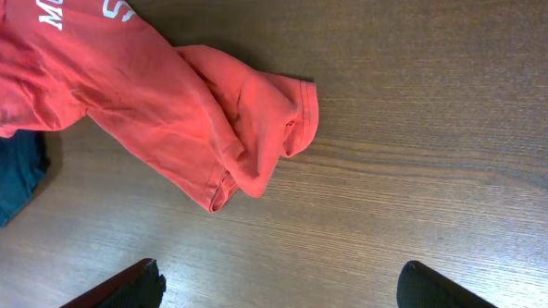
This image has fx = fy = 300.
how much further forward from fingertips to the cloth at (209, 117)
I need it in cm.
I'd say 23.1 cm.
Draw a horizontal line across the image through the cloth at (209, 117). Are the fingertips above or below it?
The fingertips appear below the cloth at (209, 117) in the image.
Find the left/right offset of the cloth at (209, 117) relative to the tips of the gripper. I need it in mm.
It comes to 74 mm left.
